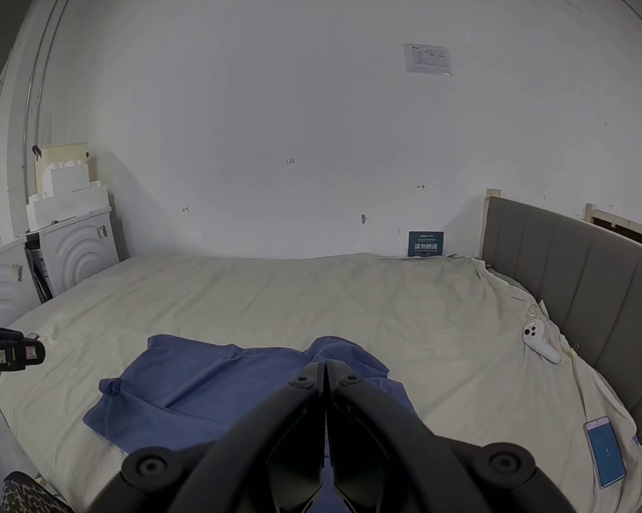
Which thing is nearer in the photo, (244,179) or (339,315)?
(339,315)

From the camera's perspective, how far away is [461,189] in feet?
3.366

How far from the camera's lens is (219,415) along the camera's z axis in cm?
36.7

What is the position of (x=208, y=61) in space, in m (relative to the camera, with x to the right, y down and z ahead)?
(-0.602, -1.026, 0.956)

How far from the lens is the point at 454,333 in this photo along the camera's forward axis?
21.24 inches

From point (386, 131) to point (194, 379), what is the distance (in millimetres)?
1134

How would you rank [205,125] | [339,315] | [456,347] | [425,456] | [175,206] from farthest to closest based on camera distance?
[175,206] > [205,125] > [339,315] > [456,347] > [425,456]

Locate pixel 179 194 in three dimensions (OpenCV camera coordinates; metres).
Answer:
(-0.799, -0.345, 1.230)

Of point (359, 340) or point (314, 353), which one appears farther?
point (359, 340)

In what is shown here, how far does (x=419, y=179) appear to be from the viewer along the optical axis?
1.046 meters

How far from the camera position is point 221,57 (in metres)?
0.945

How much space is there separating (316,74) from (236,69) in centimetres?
40.9

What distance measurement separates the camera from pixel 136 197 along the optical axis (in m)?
1.282

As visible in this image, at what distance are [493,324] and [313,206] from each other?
2.923 ft

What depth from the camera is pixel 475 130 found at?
3.025ft

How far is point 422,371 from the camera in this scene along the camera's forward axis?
1.456 ft

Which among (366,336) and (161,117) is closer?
(366,336)

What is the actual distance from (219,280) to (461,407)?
0.892 metres

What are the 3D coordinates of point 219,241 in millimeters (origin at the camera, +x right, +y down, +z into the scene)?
(-551, -83, 1278)

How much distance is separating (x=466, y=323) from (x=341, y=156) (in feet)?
2.804

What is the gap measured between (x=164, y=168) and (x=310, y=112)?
0.883 meters

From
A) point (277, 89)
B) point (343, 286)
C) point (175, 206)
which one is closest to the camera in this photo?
point (343, 286)

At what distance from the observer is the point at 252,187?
3.813ft
